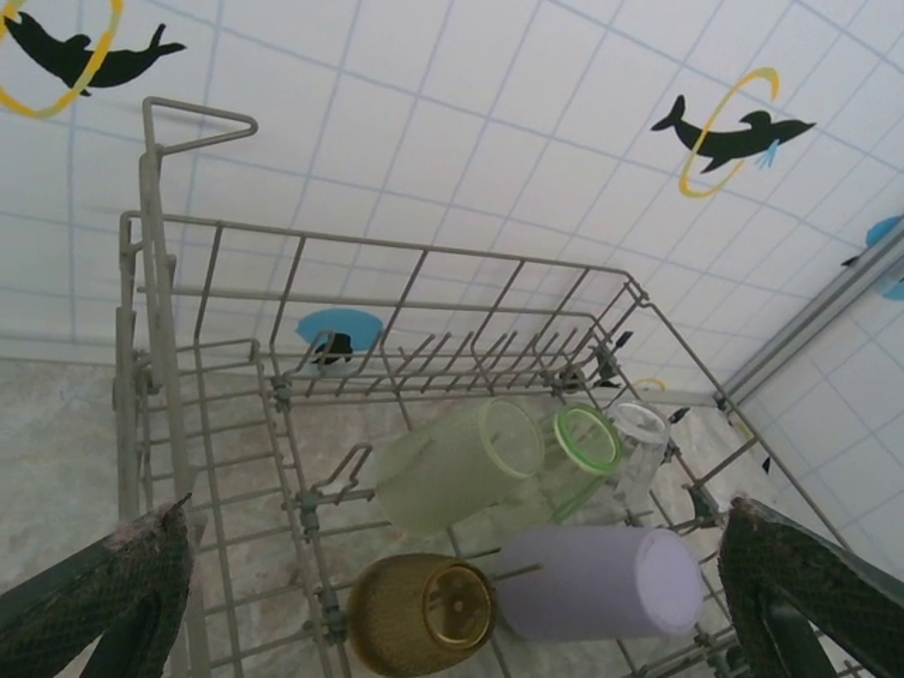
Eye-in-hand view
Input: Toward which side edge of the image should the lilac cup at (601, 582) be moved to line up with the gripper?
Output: Left.
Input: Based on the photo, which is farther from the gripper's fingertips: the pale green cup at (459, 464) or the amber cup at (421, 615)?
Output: The pale green cup.
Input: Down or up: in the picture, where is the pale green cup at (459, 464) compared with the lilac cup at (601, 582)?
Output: Up.
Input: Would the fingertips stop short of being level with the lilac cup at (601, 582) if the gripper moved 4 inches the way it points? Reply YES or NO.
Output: YES.
